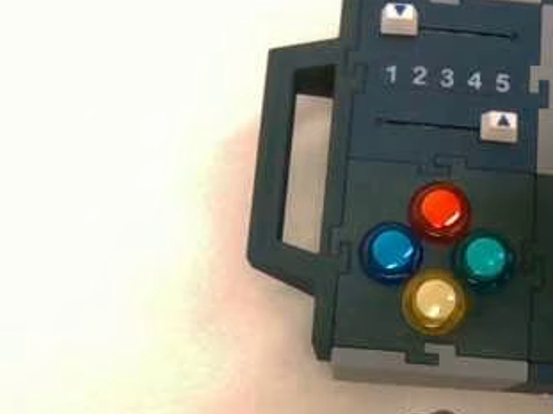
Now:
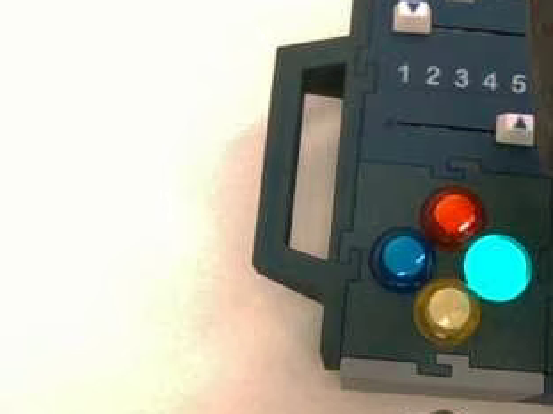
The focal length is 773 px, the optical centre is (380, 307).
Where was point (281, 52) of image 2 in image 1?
[274, 53]
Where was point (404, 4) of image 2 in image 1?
[391, 7]
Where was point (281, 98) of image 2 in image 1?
[274, 98]
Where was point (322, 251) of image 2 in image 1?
[313, 245]
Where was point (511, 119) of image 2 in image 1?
[494, 117]
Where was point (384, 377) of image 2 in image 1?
[374, 366]
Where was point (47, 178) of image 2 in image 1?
[46, 178]
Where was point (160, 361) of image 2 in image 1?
[158, 355]
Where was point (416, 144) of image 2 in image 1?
[404, 142]
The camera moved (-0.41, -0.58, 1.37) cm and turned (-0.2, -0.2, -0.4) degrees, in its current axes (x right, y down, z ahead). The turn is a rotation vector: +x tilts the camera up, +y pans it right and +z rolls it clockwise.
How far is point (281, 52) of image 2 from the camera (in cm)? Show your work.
Same point in image 1: (274, 53)
Lens distortion: small
Without the rotation = (274, 53) rotated by (0.2, 0.2, 0.4) degrees = (278, 49)
Shift in x = 278 - 281 = -3 px, too small to triangulate
Estimated depth ≈ 39.9 cm
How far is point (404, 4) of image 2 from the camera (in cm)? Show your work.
Same point in image 1: (391, 7)
Lens distortion: small
Without the rotation = (391, 7) rotated by (0.2, 0.2, 0.4) degrees = (396, 4)
Shift in x = 396 - 404 = -8 px, too small to triangulate
Estimated depth ≈ 39.0 cm
